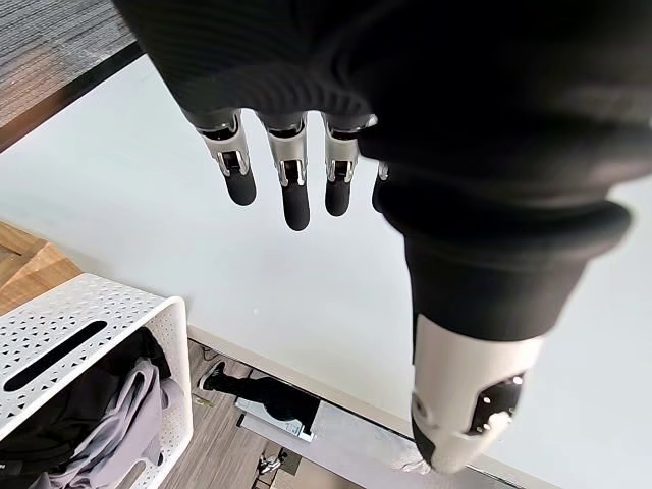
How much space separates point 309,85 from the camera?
6.9cm

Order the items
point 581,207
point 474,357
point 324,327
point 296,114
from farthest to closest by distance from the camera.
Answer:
point 324,327, point 296,114, point 474,357, point 581,207

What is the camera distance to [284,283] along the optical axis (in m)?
0.532

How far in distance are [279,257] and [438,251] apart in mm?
500

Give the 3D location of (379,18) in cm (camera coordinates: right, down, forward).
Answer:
(0.7, -3.8, 5.0)

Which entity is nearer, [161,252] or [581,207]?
[581,207]

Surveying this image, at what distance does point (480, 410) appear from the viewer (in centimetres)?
8.6

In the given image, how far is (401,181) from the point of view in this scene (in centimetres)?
6.6

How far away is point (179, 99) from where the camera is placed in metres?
0.085

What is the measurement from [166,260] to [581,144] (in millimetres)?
591

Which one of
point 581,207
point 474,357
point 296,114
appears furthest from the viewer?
point 296,114

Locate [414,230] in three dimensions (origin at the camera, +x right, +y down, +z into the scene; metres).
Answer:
(0.017, -0.007, 0.066)

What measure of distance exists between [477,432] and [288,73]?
0.344ft

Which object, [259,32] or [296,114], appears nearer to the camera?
[259,32]

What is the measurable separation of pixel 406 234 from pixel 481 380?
4.2cm

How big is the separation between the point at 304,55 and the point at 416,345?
75 millimetres

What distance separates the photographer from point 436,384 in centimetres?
8.7

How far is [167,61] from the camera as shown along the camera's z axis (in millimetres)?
73

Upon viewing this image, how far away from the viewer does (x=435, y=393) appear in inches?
3.52

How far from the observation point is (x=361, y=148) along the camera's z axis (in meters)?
0.068

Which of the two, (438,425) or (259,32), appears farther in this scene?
(438,425)

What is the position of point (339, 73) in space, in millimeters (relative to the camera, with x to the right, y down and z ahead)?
(1, -37, 62)
